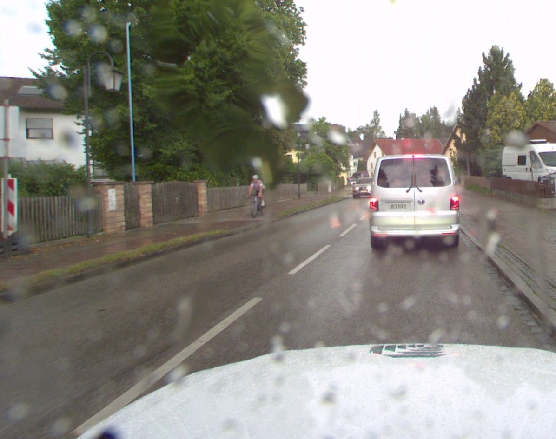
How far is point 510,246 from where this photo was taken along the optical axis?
7785mm

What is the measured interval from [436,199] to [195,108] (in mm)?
12960

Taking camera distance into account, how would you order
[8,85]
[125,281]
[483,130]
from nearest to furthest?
[125,281]
[483,130]
[8,85]

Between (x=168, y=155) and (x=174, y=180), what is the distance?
1.49 metres

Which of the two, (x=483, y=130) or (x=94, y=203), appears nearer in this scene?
(x=94, y=203)

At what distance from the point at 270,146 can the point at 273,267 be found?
1959 cm

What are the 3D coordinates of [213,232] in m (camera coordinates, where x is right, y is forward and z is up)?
(-1.60, 13.42, -0.29)

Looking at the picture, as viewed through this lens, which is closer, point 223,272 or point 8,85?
point 223,272

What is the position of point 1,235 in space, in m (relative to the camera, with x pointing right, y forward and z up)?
(-5.21, 10.86, -0.23)

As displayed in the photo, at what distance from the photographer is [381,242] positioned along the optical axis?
8618mm

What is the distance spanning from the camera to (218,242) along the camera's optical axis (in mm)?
11933

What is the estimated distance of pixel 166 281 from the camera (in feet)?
25.0

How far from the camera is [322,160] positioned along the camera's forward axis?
49049mm

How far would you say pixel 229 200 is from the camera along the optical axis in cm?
2207

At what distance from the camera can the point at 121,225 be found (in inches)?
566

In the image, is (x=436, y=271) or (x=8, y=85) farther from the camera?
(x=8, y=85)

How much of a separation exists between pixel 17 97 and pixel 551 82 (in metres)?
36.8

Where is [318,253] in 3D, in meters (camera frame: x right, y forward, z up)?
(0.86, 9.21, -0.67)

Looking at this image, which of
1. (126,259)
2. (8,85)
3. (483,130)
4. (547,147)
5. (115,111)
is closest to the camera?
(126,259)

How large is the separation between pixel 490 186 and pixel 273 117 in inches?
575

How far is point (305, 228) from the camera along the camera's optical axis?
46.3 feet

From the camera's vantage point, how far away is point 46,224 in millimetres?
12135

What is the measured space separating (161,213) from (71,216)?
5873mm
